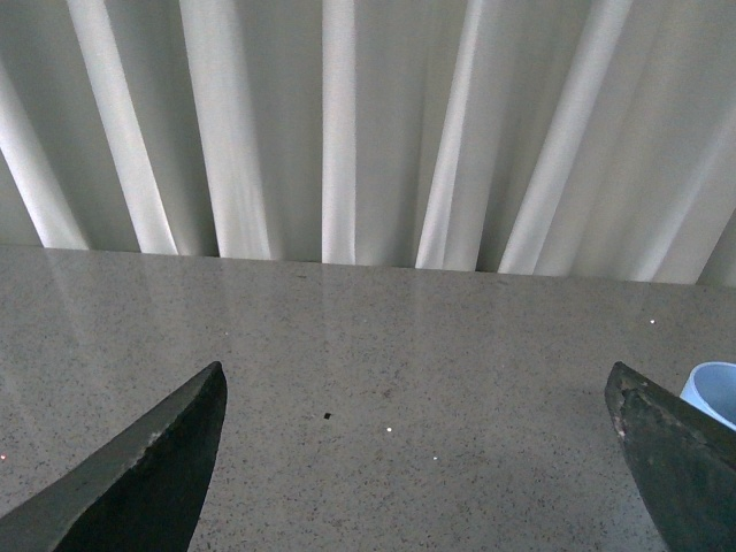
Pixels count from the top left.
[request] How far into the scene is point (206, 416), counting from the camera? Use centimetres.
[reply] 8.8
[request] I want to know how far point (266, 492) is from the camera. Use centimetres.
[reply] 36.0
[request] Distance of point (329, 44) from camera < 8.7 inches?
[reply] No
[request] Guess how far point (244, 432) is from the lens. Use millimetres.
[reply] 408
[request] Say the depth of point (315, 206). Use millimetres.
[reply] 652
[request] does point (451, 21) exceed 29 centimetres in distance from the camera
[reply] Yes
